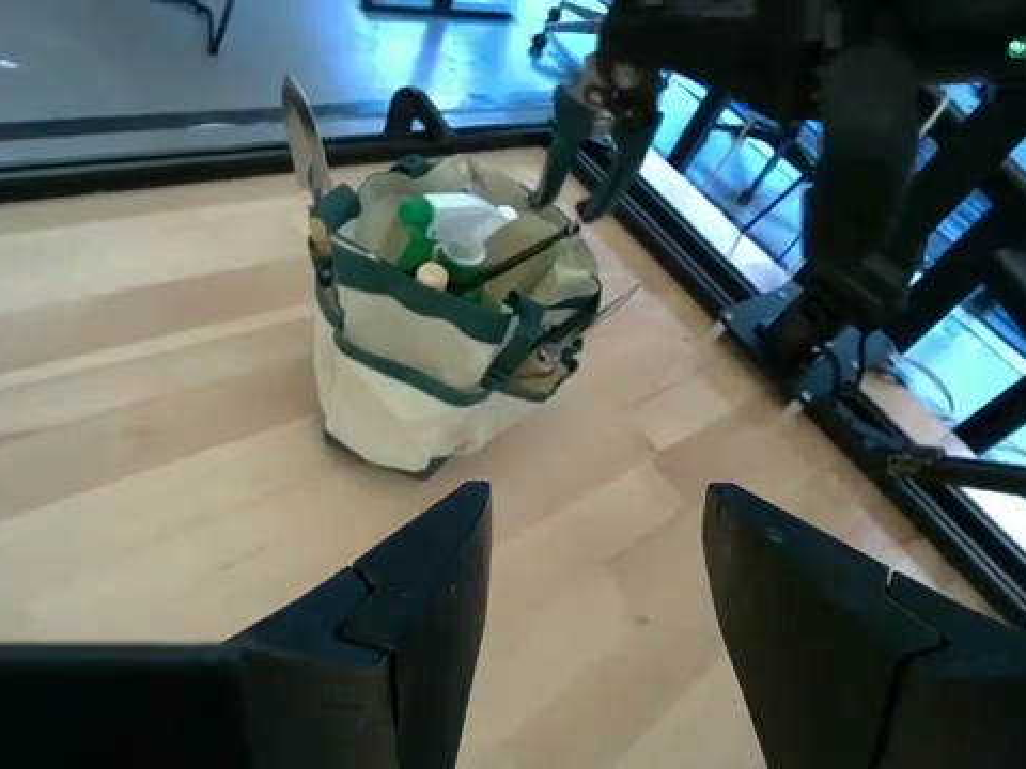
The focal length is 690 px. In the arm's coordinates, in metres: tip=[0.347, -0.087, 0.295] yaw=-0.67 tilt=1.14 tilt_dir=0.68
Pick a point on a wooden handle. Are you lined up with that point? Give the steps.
Wooden handle: pixel (432, 276)
Going straight down, the gripper lands: below the picture
Gap right in the picture: about -0.001 m
Gap up in the picture: about 0.226 m
Picture right, in the arm's axes = (cos(yaw), sin(yaw)) = (cos(-0.67), sin(-0.67)) = (0.784, -0.621)
Picture up, in the arm's axes = (-sin(yaw), cos(yaw)) = (0.621, 0.784)
Move = gap right * picture right + gap up * picture up = -0.001 * (0.784, -0.621) + 0.226 * (0.621, 0.784) = (0.140, 0.178) m
New position = tip + move = (0.347, -0.087) + (0.140, 0.178) = (0.487, 0.091) m
Distance to move = sqrt(0.140^2 + 0.178^2) = 0.226 m
Lined up (within 0.02 m)? 0.226 >= 0.02, so no
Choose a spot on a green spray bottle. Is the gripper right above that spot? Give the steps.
Green spray bottle: pixel (415, 221)
Going straight down, the gripper lands: below the picture
Gap right in the picture: about -0.015 m
Gap up in the picture: about 0.267 m
Picture right, in the arm's axes = (cos(yaw), sin(yaw)) = (cos(-0.67), sin(-0.67)) = (0.784, -0.621)
Picture up, in the arm's axes = (-sin(yaw), cos(yaw)) = (0.621, 0.784)
Move = gap right * picture right + gap up * picture up = -0.015 * (0.784, -0.621) + 0.267 * (0.621, 0.784) = (0.154, 0.219) m
New position = tip + move = (0.347, -0.087) + (0.154, 0.219) = (0.501, 0.132) m
Distance to move = sqrt(0.154^2 + 0.219^2) = 0.268 m
Lined up (within 0.02 m)? 0.268 >= 0.02, so no
